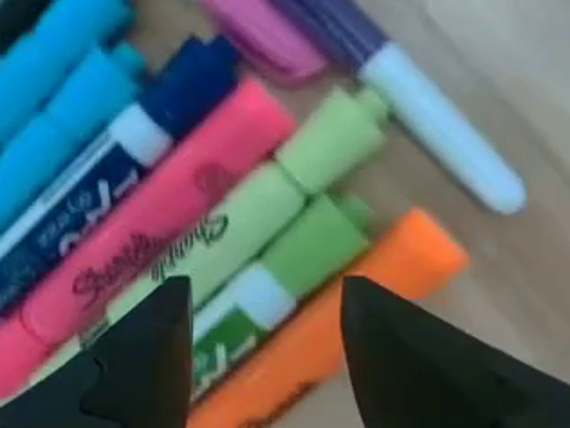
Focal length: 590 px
Input: What distance separates the spot at (145, 318) from the camera? Reply in plain English.
Output: I'd estimate 0.084 meters.
Input: What distance separates the orange marker at (309, 345) from the camera? Reply in plain English.
Output: I'd estimate 0.152 meters.
Input: What distance separates the spot at (430, 421) from the camera? Reply in plain English.
Output: I'd estimate 0.075 meters.
